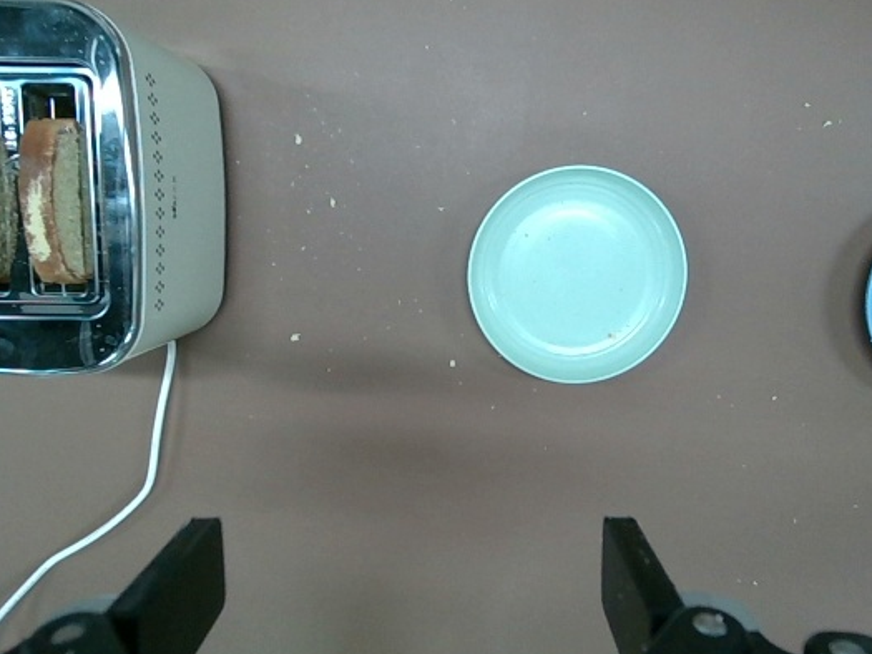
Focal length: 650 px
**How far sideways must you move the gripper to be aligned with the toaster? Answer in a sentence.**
It's 0.272m to the left.

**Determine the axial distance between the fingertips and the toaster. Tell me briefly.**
Around 0.258m forward.

